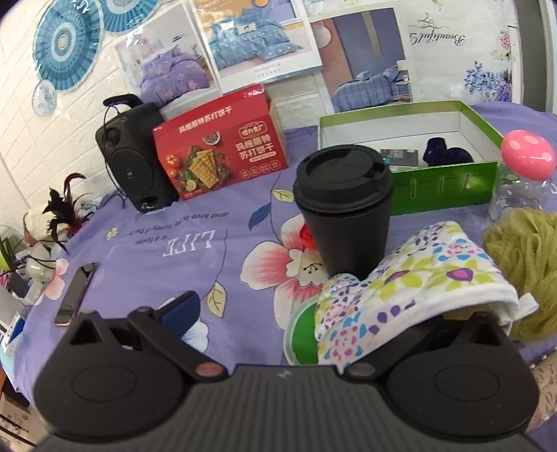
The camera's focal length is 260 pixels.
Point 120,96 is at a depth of 40.9 cm.
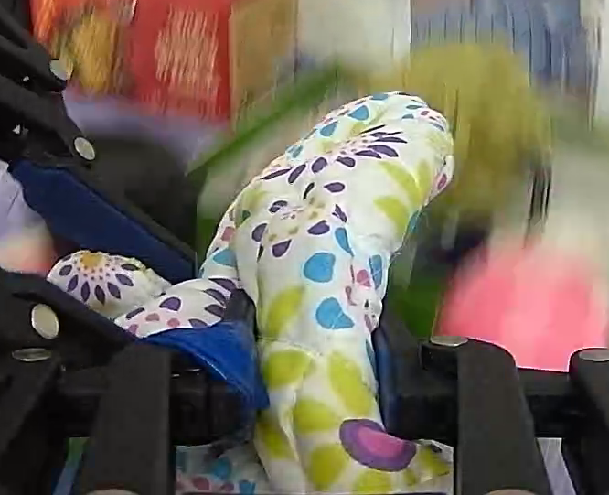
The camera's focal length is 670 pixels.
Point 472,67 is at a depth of 41.3 cm.
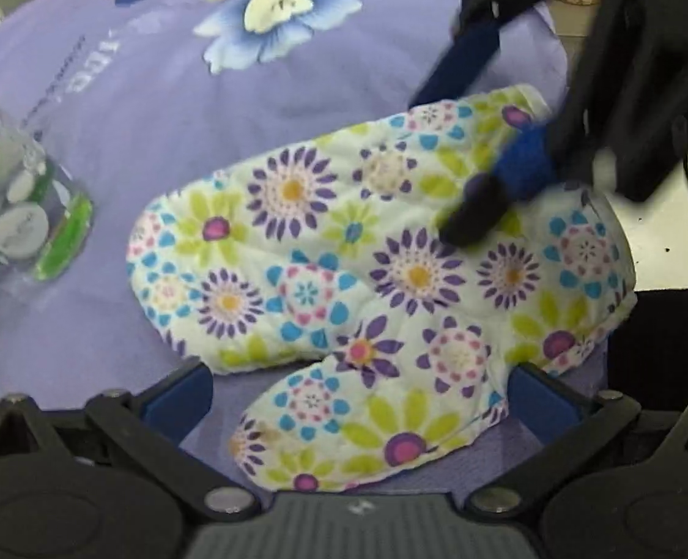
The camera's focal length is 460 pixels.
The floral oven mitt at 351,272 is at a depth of 16.3 cm.
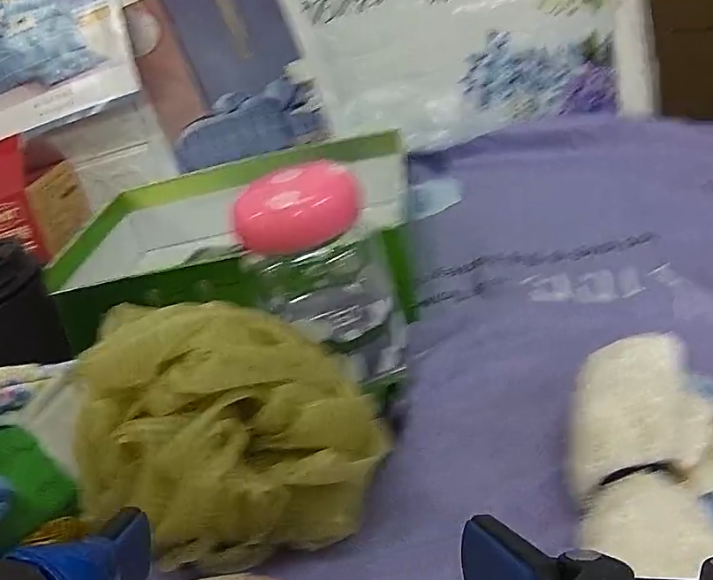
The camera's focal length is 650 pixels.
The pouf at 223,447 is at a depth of 22.0 cm.
